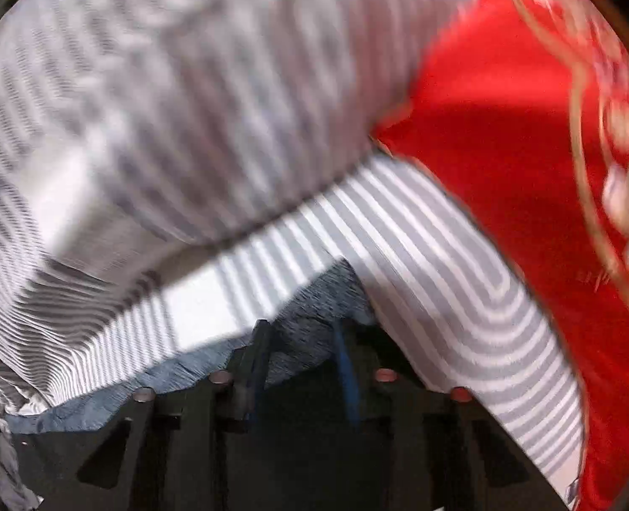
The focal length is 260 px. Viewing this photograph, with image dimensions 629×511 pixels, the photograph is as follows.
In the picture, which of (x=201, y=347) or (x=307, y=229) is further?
(x=307, y=229)

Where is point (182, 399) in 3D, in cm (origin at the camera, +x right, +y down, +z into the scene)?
(-4.3, 4.7, 6.7)

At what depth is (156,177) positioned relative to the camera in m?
0.099

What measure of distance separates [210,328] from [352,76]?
0.579 ft

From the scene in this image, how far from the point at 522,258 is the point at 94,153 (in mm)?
224

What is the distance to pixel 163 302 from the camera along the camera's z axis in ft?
0.588

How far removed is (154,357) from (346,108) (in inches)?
8.61

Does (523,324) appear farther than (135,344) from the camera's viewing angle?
No

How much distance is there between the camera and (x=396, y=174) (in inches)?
6.82

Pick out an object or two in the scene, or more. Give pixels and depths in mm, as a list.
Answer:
- patterned fabric [304,308]: 134 mm

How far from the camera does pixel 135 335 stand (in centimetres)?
17.5

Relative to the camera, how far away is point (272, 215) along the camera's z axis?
0.177 metres

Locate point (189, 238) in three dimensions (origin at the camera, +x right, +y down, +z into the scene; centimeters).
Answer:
(-7.7, -1.1, 14.6)

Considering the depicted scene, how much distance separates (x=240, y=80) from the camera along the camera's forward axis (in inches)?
3.56

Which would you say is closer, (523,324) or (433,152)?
(523,324)

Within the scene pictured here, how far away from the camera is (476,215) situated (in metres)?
0.140

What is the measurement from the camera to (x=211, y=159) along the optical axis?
0.111 meters
